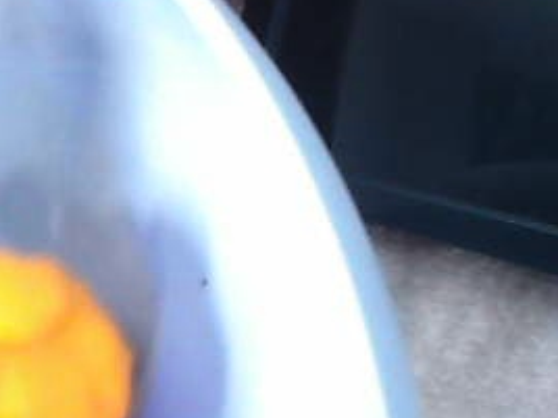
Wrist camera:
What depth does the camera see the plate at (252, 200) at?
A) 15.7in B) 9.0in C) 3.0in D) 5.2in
D
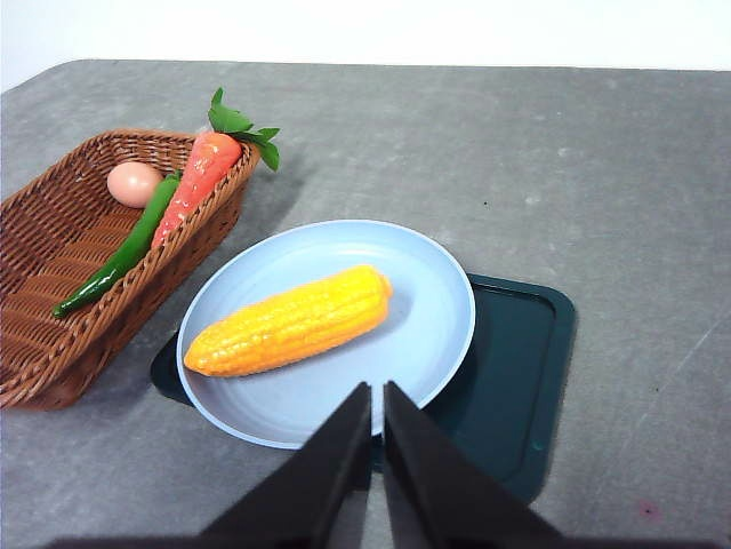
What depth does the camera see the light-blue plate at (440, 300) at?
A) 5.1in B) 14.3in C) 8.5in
B
